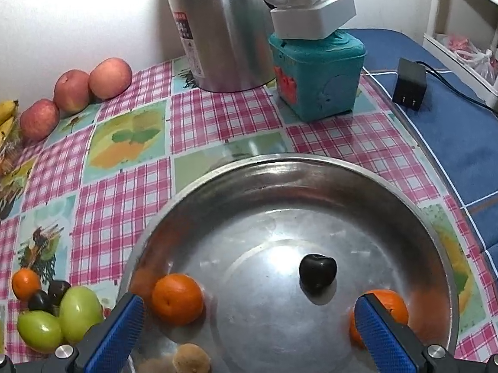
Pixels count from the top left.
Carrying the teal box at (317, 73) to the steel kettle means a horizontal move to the left in the frame.
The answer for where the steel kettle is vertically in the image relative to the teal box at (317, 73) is up.
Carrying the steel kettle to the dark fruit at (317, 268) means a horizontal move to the right in the frame.
